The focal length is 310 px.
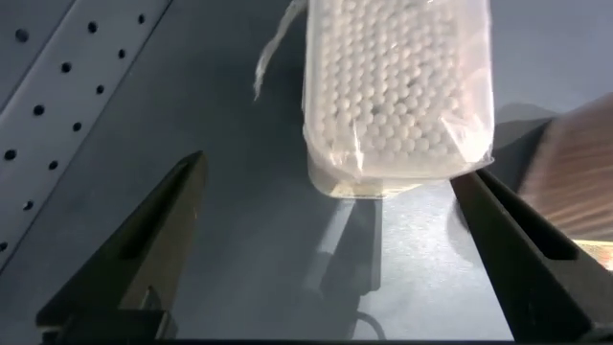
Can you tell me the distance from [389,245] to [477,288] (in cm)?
5.4

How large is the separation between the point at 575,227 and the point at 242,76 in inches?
7.78

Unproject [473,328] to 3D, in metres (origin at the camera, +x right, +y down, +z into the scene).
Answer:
(0.093, 0.082, 0.169)

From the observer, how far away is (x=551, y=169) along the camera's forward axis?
0.161 metres

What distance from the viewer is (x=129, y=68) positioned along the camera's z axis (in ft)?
0.667

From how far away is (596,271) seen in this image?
0.075 metres

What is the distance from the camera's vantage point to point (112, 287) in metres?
0.069

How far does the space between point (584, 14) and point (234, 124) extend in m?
0.241

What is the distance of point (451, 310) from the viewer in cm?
17.1

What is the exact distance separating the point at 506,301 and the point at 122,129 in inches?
8.40

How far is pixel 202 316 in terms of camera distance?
0.173m

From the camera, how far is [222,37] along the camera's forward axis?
0.678 feet

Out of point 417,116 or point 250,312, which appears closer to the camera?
point 417,116

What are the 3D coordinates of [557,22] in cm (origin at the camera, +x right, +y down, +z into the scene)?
(16.8, -10.2, 20.2)

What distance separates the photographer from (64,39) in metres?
0.156

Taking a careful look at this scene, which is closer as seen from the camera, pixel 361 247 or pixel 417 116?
pixel 417 116

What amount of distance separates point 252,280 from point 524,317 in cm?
12.9

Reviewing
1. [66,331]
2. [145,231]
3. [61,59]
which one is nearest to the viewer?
[66,331]

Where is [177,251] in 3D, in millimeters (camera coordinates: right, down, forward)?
(-40, 23, 98)

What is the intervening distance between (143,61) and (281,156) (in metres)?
0.113

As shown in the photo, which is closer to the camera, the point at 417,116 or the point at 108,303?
the point at 108,303

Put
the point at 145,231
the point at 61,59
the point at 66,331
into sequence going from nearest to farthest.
the point at 66,331 < the point at 145,231 < the point at 61,59

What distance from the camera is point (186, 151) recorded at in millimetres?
191
